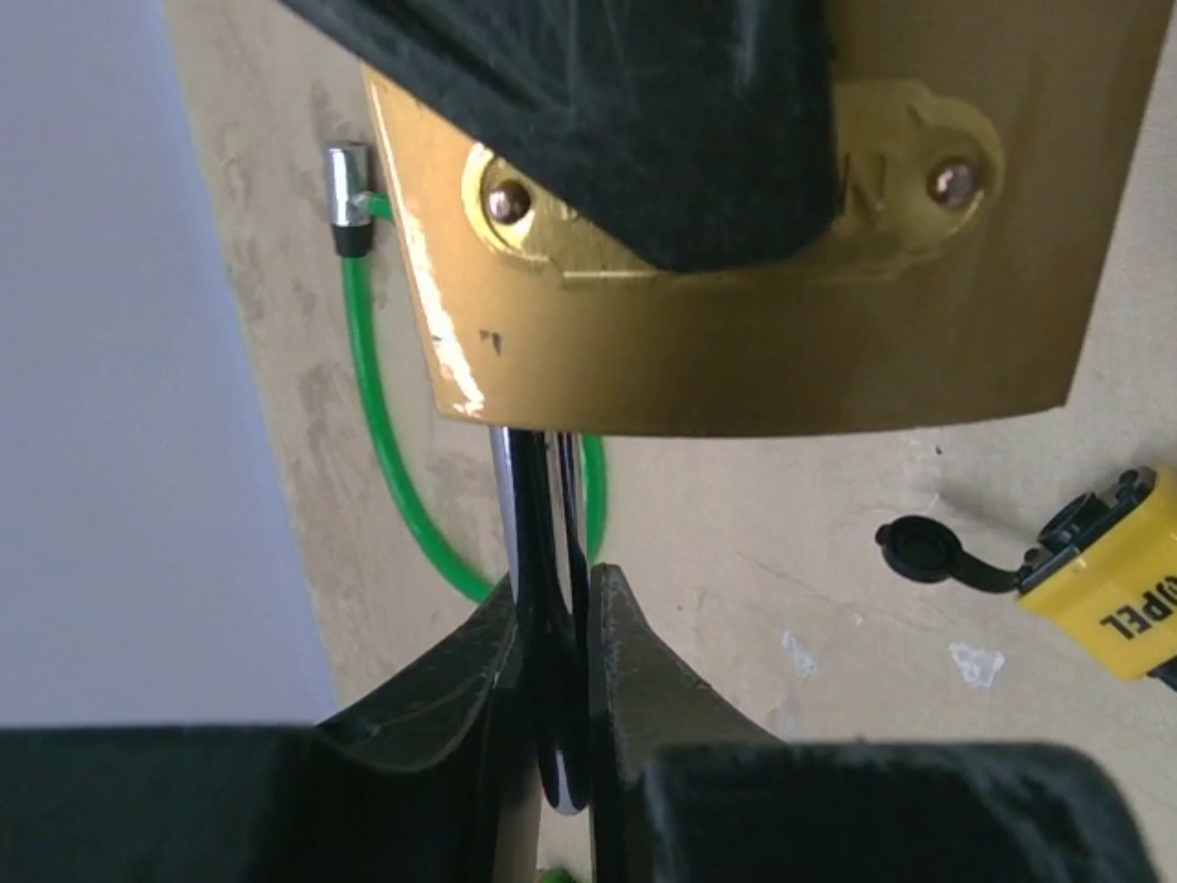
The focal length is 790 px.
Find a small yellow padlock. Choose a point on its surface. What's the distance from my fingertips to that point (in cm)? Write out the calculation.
Where the fingertips would meet: pixel (570, 578), depth: about 14.8 cm
Small yellow padlock: pixel (1139, 574), depth: about 19.3 cm
Ahead = object depth - fingertip depth = 19.3 - 14.8 = 4.5 cm
Right of the fingertips: about 13.8 cm
Down from the fingertips: about 0.7 cm
Distance = sqrt(ahead^2 + right^2 + down^2) = sqrt(4.5^2 + 13.8^2 + 0.7^2) = 14.5 cm
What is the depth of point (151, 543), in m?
0.59
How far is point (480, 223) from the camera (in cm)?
6.4
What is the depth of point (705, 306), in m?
0.06
